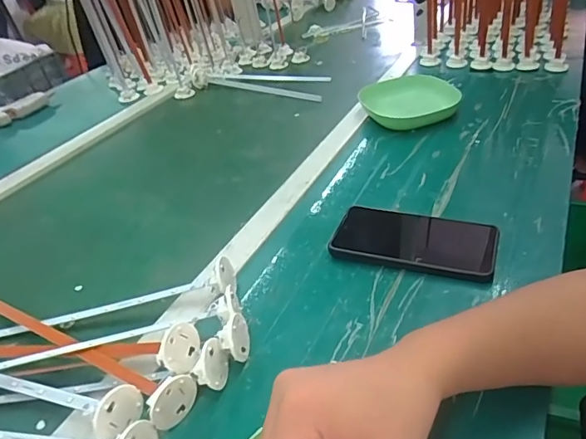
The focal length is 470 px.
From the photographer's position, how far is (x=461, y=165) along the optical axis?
58.2 cm

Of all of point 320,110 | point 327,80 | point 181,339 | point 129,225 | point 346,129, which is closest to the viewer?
point 181,339

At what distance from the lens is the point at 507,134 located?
62.5 cm

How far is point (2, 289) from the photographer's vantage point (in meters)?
0.56

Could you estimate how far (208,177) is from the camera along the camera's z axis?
2.284 feet

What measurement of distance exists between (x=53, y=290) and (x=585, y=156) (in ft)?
5.11

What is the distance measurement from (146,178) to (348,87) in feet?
1.39

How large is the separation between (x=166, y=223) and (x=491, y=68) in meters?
0.62

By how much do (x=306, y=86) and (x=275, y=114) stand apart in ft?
0.42

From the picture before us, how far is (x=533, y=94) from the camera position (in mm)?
721

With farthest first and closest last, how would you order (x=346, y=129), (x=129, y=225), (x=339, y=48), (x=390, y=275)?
(x=339, y=48) → (x=346, y=129) → (x=129, y=225) → (x=390, y=275)

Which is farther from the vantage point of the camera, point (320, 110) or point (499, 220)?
point (320, 110)

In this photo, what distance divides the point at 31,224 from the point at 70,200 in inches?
2.20

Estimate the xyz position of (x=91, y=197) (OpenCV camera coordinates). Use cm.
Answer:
(-27.4, -3.0, 69.8)

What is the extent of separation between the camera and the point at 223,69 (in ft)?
3.54

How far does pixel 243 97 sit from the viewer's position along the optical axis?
2.999 feet

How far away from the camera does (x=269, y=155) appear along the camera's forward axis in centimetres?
71.3

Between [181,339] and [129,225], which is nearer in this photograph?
[181,339]

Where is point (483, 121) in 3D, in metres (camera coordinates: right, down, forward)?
(0.281, -0.145, 0.662)

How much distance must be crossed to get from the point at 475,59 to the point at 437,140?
1.039 feet

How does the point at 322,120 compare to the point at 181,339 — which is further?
the point at 322,120

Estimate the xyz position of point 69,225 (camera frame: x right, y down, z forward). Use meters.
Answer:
(-0.281, 0.007, 0.650)

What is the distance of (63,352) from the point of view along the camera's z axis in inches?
16.63
